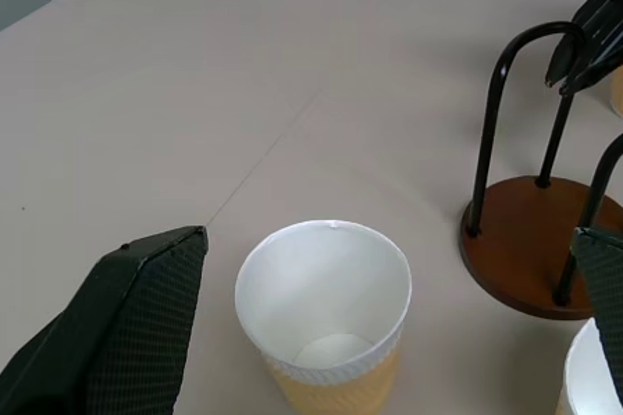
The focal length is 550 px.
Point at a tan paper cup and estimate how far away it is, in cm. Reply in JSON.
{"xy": [321, 297], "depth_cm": 26.4}
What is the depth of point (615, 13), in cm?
26.9
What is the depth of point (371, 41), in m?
0.493
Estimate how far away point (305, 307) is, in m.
0.265
